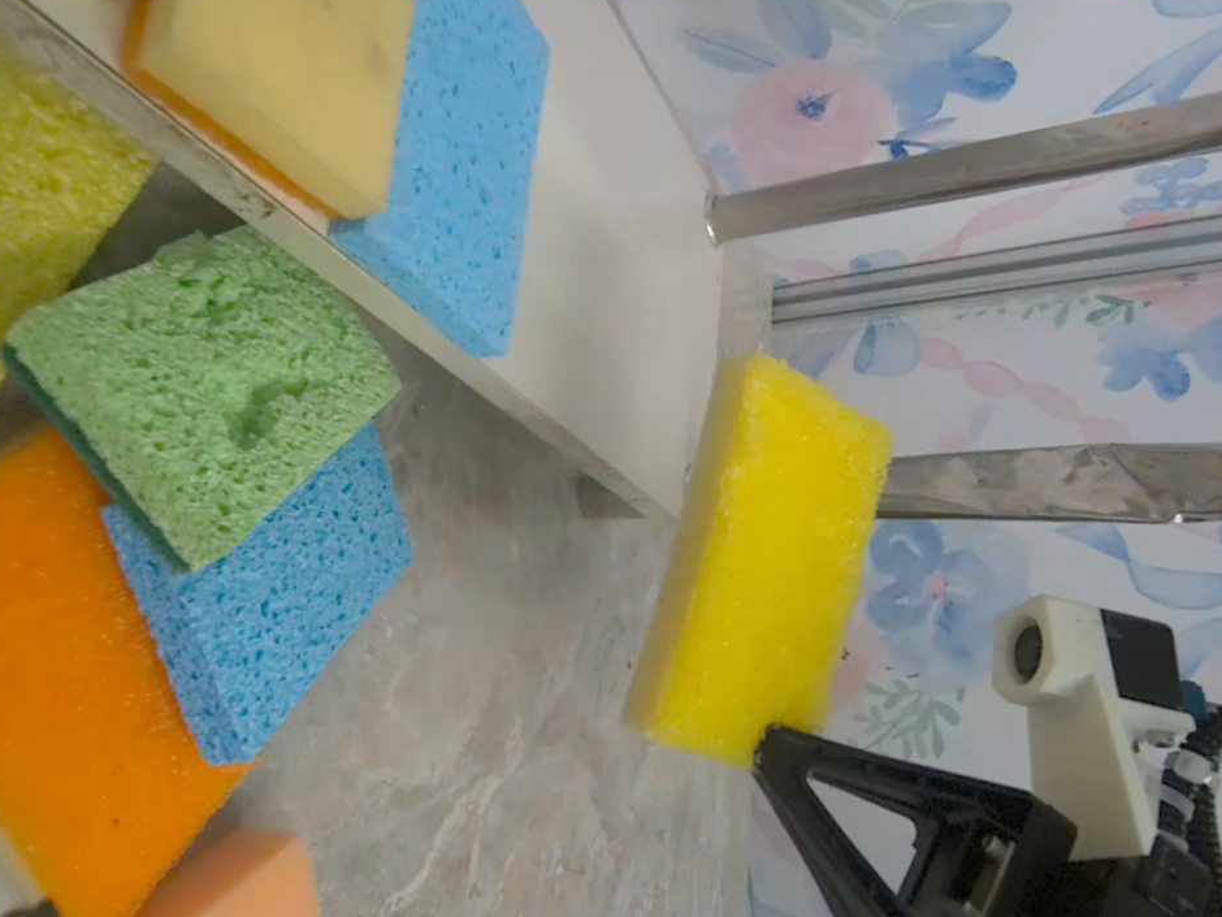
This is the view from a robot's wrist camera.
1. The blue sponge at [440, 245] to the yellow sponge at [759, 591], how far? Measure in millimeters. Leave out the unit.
143
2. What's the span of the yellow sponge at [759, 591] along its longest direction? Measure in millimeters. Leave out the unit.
116
